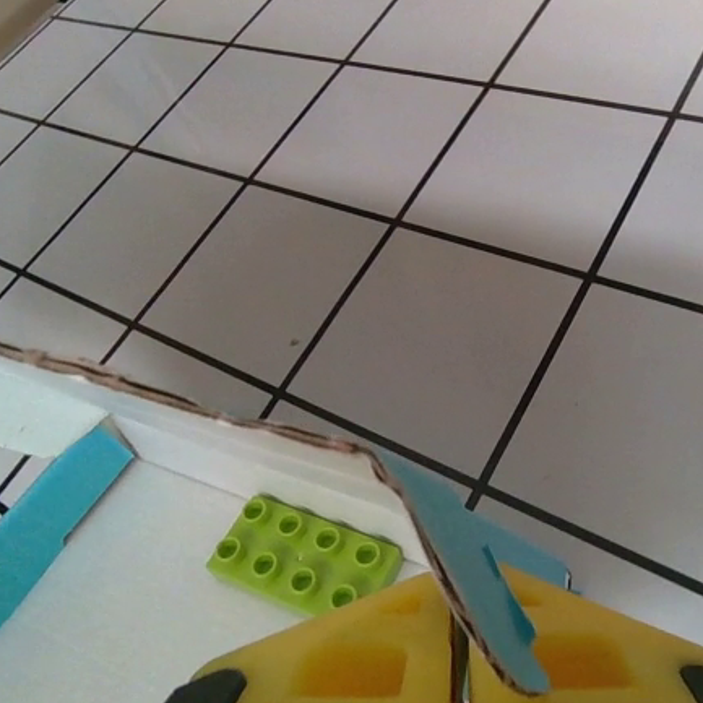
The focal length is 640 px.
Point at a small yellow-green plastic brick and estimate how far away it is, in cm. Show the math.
Location: (286, 554)
Edges: (289, 604), (322, 517)
Size in pixels = √((322 - 289)² + (604 - 517)²) = 93 px
Physical size ≈ 3.1 cm
Distance = focal length × physical size / size in pixels = 640 × 3.1 / 93 = 21.3 cm
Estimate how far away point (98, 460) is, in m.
0.258
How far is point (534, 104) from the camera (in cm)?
32.7
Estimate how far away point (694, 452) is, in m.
0.222
